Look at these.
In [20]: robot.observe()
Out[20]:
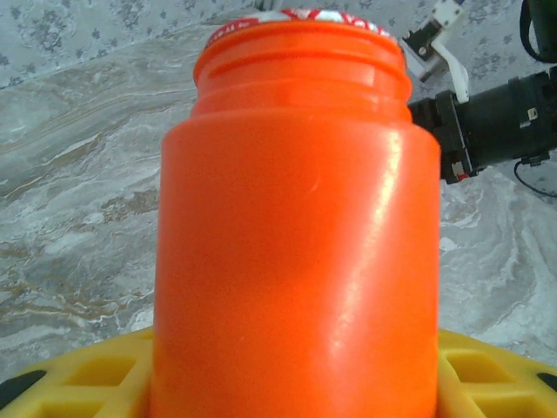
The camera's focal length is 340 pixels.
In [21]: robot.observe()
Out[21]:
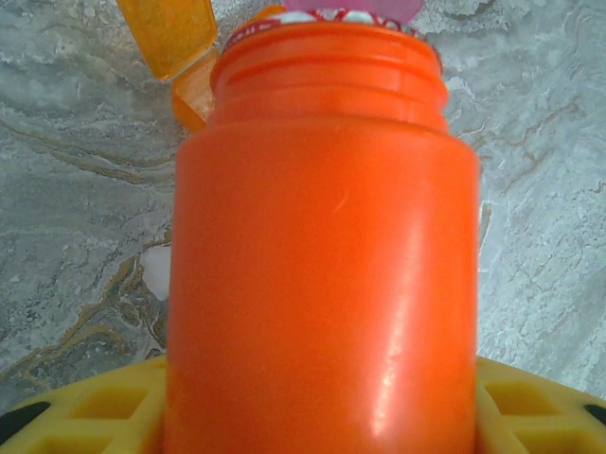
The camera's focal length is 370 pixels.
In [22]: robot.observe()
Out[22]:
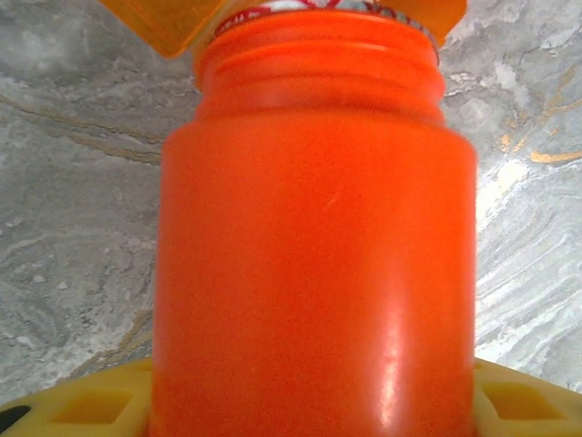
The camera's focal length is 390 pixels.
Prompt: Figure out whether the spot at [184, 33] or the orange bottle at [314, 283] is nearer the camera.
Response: orange bottle at [314, 283]

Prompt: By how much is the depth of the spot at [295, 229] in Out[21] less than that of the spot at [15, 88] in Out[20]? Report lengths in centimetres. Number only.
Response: 32.6

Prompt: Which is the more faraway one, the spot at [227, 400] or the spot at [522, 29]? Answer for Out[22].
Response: spot at [522, 29]

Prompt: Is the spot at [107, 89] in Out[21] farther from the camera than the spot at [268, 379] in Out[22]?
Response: Yes.

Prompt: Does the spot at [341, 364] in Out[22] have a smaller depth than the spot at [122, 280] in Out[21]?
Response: Yes.

